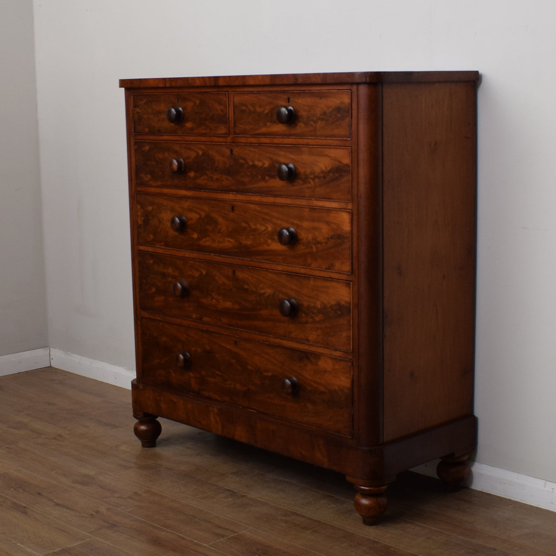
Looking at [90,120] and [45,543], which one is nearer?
[45,543]

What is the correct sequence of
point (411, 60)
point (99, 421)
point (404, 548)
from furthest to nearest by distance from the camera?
point (99, 421)
point (411, 60)
point (404, 548)

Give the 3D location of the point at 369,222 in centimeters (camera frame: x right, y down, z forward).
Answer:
(22, -13, 198)

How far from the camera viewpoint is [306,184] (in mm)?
2098

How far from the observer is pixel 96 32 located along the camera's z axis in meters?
3.35

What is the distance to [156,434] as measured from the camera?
107 inches

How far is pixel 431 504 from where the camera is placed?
7.43ft

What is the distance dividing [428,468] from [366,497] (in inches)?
16.5

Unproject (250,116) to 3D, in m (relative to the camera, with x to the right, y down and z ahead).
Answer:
(-0.07, -0.43, 2.20)

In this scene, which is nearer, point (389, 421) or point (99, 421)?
point (389, 421)

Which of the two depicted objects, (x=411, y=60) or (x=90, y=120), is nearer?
(x=411, y=60)

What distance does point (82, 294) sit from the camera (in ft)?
12.0

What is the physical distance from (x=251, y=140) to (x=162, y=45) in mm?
1113

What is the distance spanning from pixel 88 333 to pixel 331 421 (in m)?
1.80

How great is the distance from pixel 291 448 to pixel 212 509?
0.88ft

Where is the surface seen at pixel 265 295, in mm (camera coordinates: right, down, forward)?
(-33, 48, 2246)

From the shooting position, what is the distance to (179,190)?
2439 mm

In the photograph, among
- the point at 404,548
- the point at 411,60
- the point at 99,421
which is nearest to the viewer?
the point at 404,548

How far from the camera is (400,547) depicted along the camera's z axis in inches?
79.1

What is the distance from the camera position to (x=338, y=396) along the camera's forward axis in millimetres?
2102

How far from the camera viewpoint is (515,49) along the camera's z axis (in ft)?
7.07

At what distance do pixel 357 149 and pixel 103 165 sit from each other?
1.73 m

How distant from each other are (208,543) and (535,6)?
157cm
